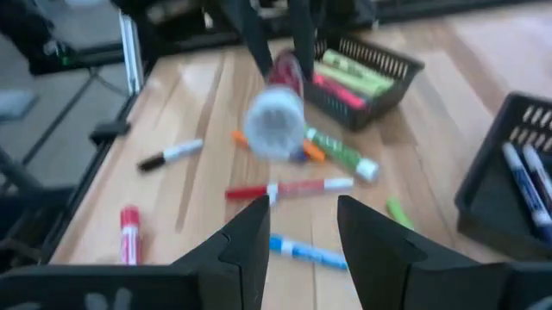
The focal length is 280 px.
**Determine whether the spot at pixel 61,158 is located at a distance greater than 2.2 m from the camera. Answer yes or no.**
no

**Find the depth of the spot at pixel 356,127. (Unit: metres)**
0.326 m

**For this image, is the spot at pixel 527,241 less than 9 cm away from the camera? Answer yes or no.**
no

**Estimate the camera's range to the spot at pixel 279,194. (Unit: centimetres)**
29.9 cm

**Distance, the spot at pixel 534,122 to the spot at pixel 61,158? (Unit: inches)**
84.3 in

